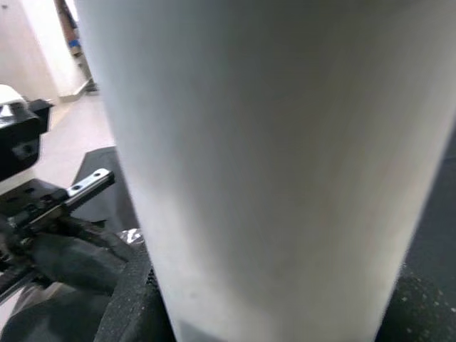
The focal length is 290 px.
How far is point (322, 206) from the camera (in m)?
0.05
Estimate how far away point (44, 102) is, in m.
0.16
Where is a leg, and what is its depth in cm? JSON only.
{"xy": [271, 164], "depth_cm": 4.4}
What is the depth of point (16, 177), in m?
0.16
